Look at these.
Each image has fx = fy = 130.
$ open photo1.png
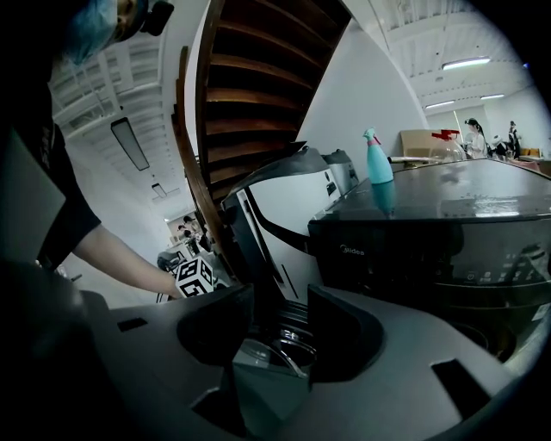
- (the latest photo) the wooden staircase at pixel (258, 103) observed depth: 94.4 cm
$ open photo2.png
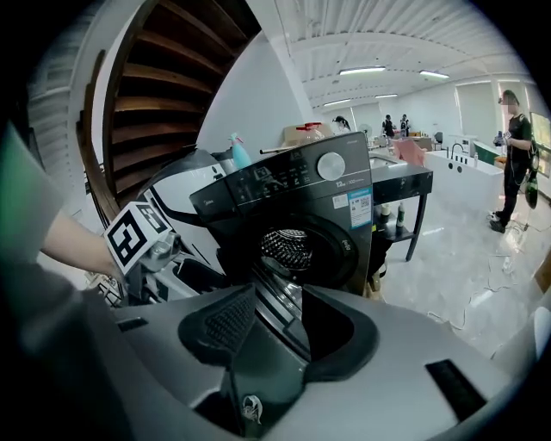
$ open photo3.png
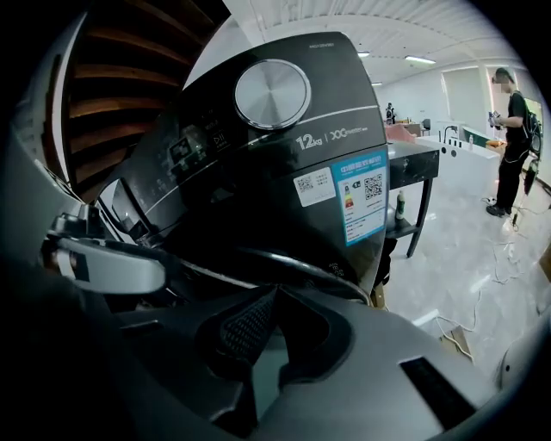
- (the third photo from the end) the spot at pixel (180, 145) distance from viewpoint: 112.3 cm
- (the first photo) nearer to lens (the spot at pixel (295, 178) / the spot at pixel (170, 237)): the spot at pixel (295, 178)
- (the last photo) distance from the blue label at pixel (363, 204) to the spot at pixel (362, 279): 17.1 cm
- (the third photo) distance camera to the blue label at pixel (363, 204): 13.8 cm
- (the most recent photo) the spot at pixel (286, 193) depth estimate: 13.7 cm
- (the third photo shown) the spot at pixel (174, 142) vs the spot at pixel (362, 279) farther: the spot at pixel (362, 279)
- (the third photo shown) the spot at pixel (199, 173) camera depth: 13.1 cm
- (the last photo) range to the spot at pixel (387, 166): 11.4 cm
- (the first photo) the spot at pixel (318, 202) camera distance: 53.7 cm
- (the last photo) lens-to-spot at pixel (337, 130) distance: 10.1 cm
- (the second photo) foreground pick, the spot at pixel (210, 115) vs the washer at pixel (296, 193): the washer at pixel (296, 193)
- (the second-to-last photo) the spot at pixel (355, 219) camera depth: 33.7 cm
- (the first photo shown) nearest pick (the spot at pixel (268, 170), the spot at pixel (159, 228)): the spot at pixel (268, 170)
